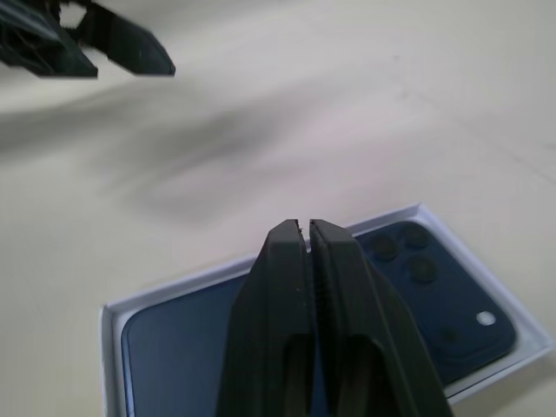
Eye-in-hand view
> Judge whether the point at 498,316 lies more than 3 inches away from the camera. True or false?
true
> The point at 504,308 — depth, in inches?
6.0 inches
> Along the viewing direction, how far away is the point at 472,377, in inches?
5.4 inches
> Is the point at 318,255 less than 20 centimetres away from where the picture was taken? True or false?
true
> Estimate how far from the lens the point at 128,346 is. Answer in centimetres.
14.4 centimetres
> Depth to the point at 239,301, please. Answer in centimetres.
7.0 centimetres
